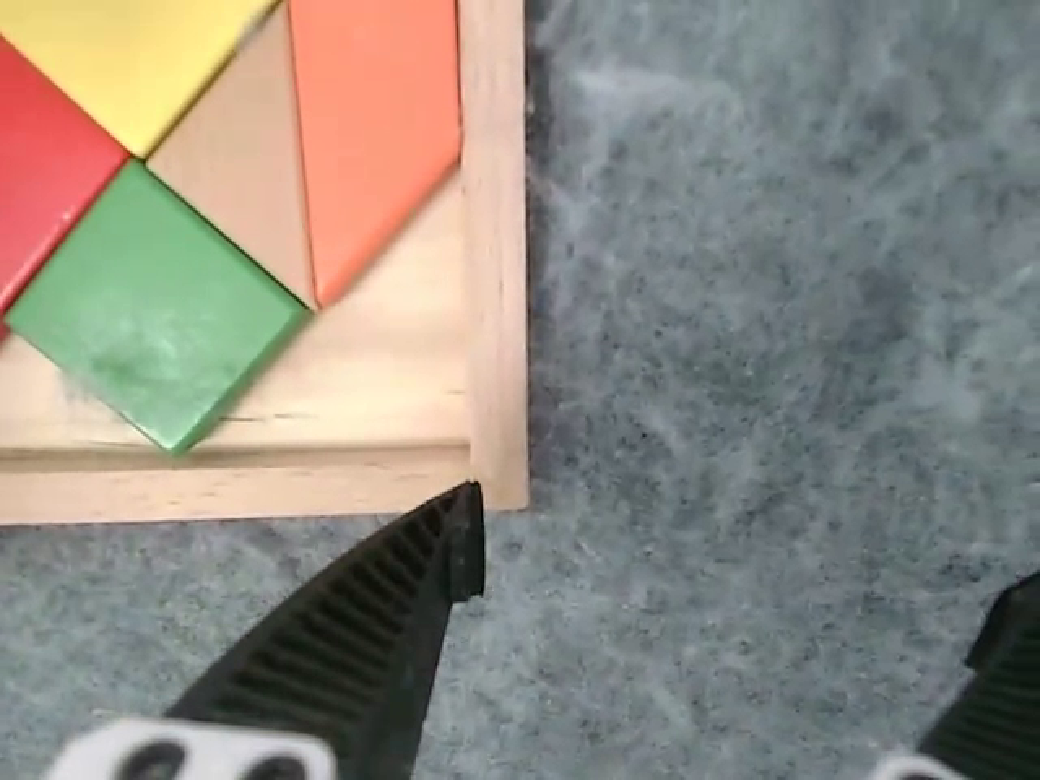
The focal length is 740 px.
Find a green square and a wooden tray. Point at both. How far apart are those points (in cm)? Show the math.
Green square: pixel (150, 307), depth ≈ 12.9 cm
Wooden tray: pixel (395, 402), depth ≈ 13.9 cm
Gap in the image plane ≈ 4.4 cm
Depth gap = 13.9 - 12.9 = 1.0 cm
Total distance = √(gap in the image plane² + depth gap²) = √(4.4² + 1.0²) = 4.5 cm
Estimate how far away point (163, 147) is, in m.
0.12
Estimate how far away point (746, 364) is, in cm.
14.2
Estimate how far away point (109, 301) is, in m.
0.13
